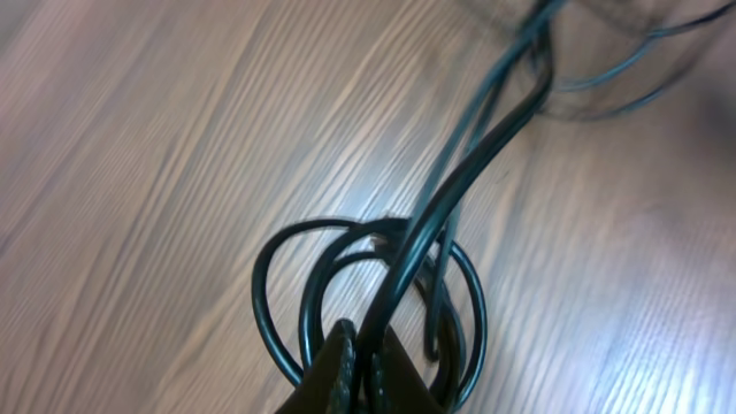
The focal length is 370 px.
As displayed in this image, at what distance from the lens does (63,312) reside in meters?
0.32

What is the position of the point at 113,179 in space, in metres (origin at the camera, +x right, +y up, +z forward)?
(-0.237, 0.026, 0.343)

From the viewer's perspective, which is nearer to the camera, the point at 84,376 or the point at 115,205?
the point at 84,376

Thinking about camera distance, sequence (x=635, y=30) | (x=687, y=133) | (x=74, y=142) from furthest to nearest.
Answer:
(x=74, y=142) > (x=635, y=30) > (x=687, y=133)

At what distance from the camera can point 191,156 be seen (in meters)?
0.34

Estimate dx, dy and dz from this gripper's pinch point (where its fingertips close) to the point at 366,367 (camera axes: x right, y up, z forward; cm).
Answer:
(0.0, -0.1, -1.5)

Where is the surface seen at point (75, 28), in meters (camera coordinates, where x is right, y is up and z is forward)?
(-0.314, 0.192, 0.395)

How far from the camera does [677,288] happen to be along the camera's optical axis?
0.26 m

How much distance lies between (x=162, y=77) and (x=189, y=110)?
51 millimetres

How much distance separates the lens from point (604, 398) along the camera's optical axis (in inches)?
9.88

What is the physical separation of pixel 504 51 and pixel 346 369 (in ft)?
1.08

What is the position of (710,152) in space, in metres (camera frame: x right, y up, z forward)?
(0.259, 0.042, 0.281)

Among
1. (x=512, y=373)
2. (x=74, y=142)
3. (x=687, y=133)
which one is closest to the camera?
(x=512, y=373)

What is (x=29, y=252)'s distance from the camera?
0.34 metres

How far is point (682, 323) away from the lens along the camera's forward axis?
10.07 inches

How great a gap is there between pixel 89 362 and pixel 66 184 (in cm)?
16.5

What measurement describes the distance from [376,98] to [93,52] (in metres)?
0.30

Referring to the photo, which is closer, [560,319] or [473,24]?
[560,319]

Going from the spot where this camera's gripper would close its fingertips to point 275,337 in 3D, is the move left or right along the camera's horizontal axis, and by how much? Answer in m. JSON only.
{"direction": "left", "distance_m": 0.071}

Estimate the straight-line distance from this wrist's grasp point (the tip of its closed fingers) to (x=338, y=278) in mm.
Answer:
201

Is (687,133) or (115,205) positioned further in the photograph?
(115,205)

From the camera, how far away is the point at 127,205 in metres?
0.33

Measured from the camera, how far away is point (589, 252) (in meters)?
0.28

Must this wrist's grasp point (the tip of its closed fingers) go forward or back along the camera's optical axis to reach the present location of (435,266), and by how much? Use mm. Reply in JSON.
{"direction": "forward", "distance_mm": 181}

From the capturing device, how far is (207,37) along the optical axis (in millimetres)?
370

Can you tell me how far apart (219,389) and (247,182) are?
16.6cm

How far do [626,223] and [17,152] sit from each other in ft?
1.80
